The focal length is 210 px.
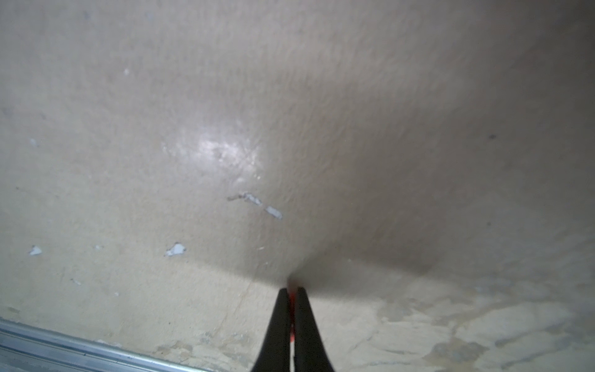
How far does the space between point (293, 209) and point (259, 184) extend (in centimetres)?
1.6

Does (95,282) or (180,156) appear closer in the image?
(180,156)

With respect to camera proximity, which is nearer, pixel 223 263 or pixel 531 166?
pixel 531 166

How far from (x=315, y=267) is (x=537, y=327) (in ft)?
0.354

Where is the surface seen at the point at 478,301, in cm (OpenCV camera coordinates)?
(8.3, 4.9, 9.4)

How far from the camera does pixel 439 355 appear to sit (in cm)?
11.5

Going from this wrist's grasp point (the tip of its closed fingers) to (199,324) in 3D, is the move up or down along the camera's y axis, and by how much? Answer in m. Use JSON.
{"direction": "down", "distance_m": 0.027}

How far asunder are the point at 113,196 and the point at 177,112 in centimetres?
4.8

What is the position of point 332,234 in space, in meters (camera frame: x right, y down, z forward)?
(0.015, 0.019, 0.084)

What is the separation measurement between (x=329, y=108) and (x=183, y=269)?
3.83 inches

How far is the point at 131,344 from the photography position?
0.145 meters

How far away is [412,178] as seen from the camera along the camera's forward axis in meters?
0.070

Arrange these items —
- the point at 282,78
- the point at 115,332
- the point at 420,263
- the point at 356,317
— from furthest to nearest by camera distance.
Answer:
the point at 115,332 → the point at 356,317 → the point at 420,263 → the point at 282,78

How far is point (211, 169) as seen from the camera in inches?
3.02

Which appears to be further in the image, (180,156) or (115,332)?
(115,332)

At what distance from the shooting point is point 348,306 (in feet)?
0.339

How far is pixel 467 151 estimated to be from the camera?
6.4cm

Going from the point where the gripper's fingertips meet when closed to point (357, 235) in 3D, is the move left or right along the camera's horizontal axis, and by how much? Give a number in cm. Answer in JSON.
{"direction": "right", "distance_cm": 2.5}

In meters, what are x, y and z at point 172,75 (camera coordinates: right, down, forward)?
(-0.037, -0.031, 0.064)

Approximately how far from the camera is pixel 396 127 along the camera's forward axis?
63 millimetres

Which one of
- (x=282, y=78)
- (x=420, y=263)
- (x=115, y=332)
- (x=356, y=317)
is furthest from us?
(x=115, y=332)

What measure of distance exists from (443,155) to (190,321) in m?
0.148

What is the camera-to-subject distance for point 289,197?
79 mm

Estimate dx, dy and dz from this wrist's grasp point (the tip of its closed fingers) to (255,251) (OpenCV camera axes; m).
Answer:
(-0.018, -0.023, -0.003)

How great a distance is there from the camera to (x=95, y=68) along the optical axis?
6.6 cm

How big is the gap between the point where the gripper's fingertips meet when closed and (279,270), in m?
0.015

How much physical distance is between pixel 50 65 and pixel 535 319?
0.693ft
